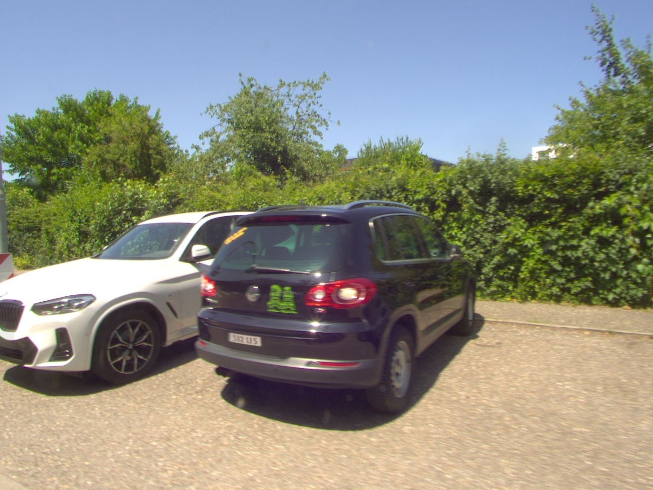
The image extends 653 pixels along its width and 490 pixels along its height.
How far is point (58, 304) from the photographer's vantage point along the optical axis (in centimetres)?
389

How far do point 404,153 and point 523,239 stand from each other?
21165 millimetres

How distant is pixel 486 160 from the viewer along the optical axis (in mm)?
9020

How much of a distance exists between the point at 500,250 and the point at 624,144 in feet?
9.78

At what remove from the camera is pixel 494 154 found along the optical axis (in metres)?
7.94

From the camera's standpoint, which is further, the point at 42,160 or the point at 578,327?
the point at 42,160

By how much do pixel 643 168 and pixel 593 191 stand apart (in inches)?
27.2

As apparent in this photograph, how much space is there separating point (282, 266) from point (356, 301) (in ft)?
1.95

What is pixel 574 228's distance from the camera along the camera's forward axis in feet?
23.4

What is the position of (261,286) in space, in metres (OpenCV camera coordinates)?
(-0.49, 0.30, 3.28)

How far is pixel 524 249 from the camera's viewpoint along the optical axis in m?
7.44

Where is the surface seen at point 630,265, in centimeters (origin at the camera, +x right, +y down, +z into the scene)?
(453, 30, 681)

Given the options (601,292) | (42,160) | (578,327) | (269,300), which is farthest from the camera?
(42,160)

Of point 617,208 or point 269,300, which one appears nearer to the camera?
point 269,300

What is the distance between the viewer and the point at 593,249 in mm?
6957

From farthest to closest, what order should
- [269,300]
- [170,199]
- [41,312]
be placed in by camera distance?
[170,199] → [41,312] → [269,300]

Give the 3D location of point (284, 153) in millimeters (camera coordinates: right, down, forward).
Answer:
(-1688, -3482, 17308)

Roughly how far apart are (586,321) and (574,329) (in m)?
0.43

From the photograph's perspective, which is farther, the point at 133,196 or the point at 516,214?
the point at 133,196

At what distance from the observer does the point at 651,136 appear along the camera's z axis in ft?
28.9

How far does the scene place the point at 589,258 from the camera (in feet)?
22.8

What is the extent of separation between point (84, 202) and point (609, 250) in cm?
1450

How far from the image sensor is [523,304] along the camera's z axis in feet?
23.8
